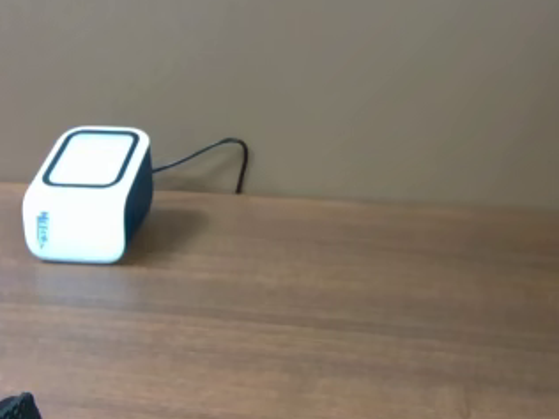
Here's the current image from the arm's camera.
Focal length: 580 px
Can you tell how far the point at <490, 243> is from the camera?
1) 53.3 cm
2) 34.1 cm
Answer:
1
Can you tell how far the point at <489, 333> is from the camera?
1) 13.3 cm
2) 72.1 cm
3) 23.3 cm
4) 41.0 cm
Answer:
4
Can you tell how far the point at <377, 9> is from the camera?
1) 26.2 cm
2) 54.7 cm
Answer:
2
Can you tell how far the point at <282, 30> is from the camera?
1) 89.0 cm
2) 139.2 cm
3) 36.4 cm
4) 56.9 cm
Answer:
4
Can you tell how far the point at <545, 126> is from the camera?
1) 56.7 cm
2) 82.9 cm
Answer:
1
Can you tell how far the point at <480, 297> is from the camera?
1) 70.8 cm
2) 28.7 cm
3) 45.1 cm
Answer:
3
